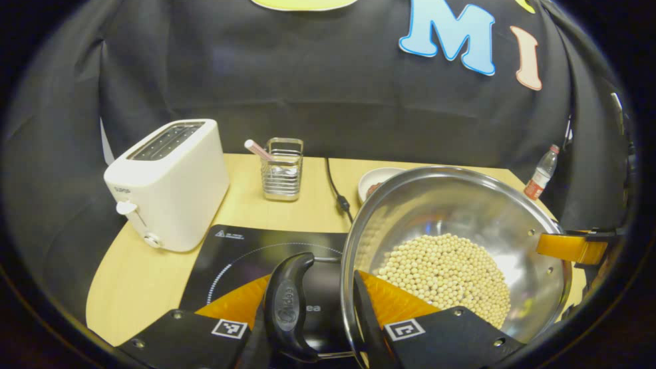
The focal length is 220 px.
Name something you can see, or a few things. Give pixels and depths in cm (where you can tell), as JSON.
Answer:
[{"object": "steel pot", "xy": [459, 213], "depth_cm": 23.4}, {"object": "white toaster", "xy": [169, 183], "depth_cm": 22.3}, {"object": "wire holder", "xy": [283, 167]}, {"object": "cable", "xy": [340, 199]}, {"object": "black induction cooktop", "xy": [233, 249], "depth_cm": 26.2}]

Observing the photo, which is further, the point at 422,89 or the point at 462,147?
the point at 462,147

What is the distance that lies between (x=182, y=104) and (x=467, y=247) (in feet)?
2.38

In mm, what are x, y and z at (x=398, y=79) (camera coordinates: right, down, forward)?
(198, -324, 498)

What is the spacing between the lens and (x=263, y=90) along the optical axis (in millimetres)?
484

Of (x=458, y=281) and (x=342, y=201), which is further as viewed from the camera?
(x=342, y=201)

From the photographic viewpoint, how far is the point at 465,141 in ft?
2.10

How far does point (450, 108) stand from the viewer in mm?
564

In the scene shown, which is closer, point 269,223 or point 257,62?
point 269,223

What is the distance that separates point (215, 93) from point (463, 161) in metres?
0.87

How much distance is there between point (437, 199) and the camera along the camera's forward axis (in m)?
0.23

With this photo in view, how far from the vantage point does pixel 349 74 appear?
18.93 inches

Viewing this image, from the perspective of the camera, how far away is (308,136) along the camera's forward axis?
0.60 metres

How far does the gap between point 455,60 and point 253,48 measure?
0.58 m

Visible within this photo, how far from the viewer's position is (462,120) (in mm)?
590

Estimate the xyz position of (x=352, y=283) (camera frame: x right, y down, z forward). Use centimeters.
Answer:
(1.5, 6.7, 11.4)

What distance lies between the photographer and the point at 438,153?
66.6 centimetres

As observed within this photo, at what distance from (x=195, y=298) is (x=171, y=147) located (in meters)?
0.25
